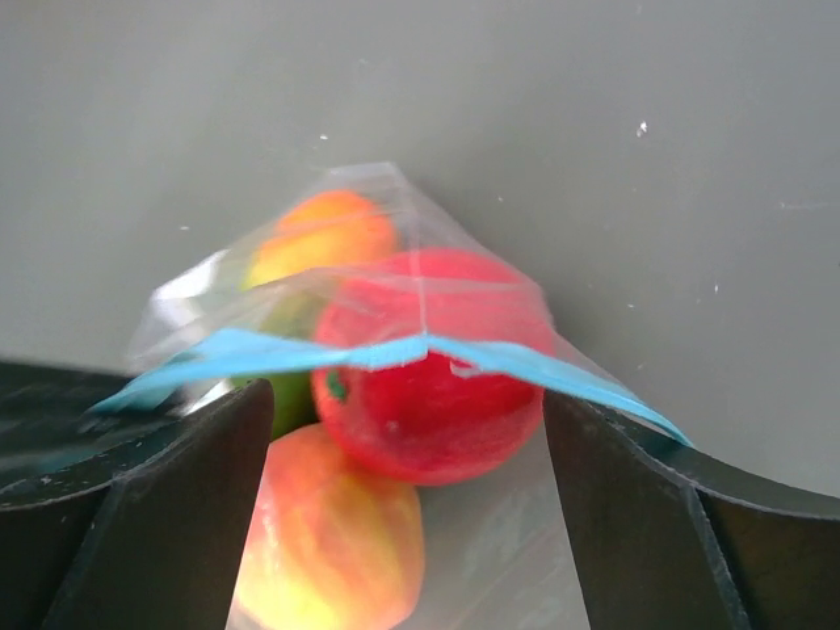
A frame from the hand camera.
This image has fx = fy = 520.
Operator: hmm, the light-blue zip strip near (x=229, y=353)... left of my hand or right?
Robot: left
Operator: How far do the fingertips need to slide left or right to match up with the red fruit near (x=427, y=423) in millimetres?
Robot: right: 6
